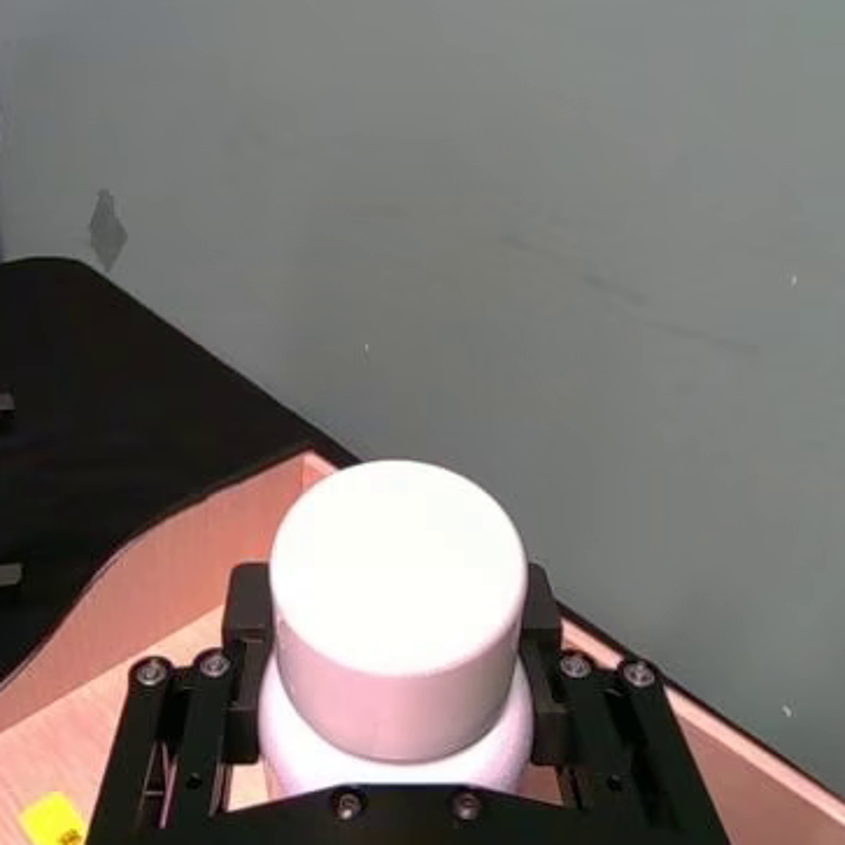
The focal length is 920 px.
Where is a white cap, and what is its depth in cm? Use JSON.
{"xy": [401, 601], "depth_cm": 11.9}
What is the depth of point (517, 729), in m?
0.128
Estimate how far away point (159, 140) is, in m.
0.706
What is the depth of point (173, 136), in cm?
69.0
